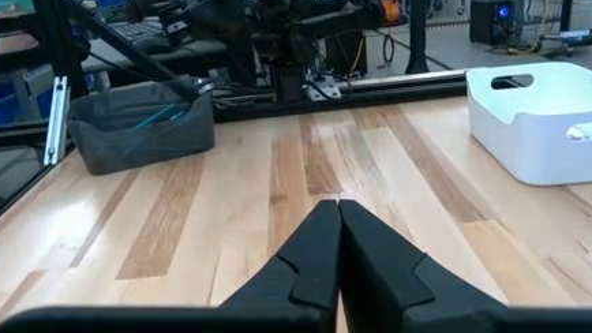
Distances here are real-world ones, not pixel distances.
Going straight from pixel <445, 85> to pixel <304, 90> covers 247 millimetres.
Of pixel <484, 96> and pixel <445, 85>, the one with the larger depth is pixel <445, 85>.
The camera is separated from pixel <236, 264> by 388 millimetres.
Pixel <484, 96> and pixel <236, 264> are 397 millimetres apart.
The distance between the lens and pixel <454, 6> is 4604 millimetres.
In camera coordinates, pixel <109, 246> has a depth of 431 millimetres.
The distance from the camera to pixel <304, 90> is 768 millimetres.
